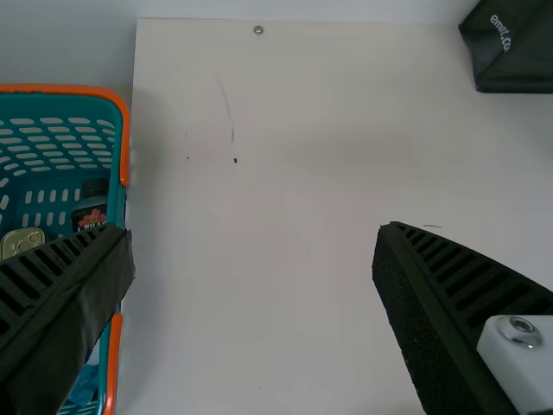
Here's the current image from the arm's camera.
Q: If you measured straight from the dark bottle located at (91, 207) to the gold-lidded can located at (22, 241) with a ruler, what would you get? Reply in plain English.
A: Between the dark bottle located at (91, 207) and the gold-lidded can located at (22, 241), the distance is 10.1 cm.
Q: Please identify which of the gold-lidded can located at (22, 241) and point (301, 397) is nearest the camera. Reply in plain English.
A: Looking at the gold-lidded can located at (22, 241) and point (301, 397), the camera sits closer to point (301, 397).
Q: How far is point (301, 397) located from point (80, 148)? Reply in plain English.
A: As the crow flies, point (301, 397) to point (80, 148) is 42.7 cm.
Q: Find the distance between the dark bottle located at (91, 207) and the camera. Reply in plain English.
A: Relative to the camera, the dark bottle located at (91, 207) sits at a depth of 45.6 cm.
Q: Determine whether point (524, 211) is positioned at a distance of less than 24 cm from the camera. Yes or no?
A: no
